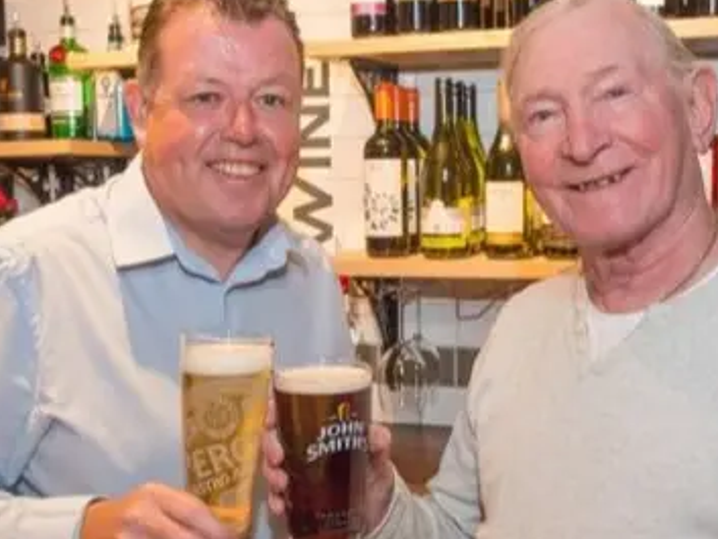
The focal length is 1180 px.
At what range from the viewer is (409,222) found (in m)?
2.45

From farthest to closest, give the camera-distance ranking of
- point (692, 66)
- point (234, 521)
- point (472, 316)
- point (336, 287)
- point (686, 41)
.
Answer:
point (472, 316) > point (686, 41) > point (336, 287) > point (692, 66) > point (234, 521)

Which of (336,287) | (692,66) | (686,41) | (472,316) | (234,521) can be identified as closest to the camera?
(234,521)

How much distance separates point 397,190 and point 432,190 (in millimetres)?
151

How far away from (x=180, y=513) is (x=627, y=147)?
612mm

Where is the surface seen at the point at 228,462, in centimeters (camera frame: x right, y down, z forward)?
(-12, 19, 113)

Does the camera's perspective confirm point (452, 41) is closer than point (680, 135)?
No

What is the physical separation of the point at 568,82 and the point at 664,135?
0.40 ft

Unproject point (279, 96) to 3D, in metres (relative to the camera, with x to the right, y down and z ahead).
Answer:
(-0.10, -0.21, 1.45)

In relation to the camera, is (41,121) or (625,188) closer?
(625,188)

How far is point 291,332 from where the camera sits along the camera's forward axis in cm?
161

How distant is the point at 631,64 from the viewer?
129 centimetres

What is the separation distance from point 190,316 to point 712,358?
65 centimetres

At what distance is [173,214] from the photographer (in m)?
1.49

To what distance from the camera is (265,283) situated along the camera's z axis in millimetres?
1606

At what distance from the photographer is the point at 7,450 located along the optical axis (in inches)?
55.2

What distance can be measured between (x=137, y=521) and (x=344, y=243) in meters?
1.72

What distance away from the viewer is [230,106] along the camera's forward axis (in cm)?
141

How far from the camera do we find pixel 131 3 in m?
2.89

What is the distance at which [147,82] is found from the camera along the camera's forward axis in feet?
4.76

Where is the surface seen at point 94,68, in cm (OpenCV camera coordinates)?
(-60, -46, 272)

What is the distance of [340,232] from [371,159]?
16.6 inches

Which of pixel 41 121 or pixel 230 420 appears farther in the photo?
pixel 41 121
